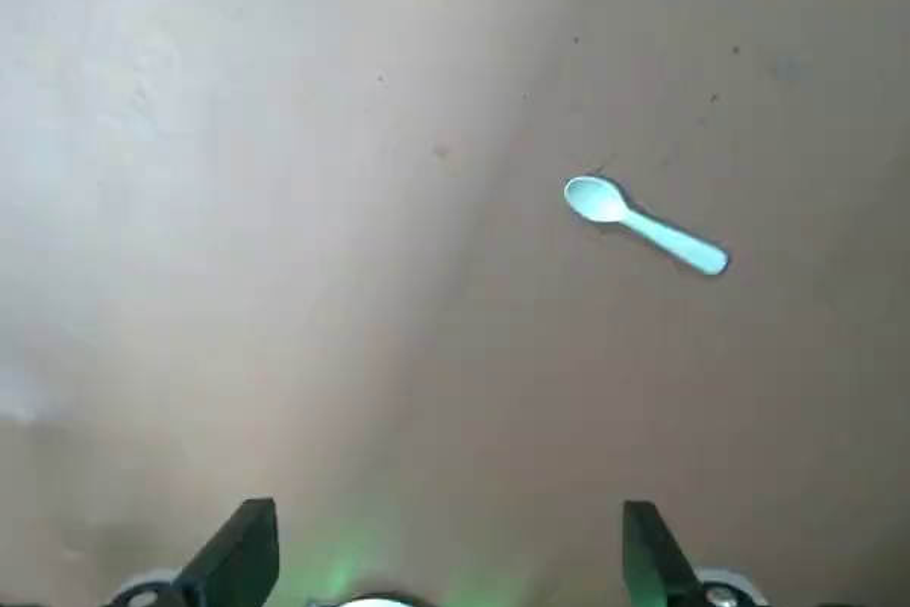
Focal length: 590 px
Should you shift left or right to be lined up with the spoon at pixel (595, 196)? right
Find the depth of the spoon at pixel (595, 196). 500 millimetres
What up/down adjustment of the end effector, in its own frame, centers it on the spoon at pixel (595, 196)? up 103 millimetres
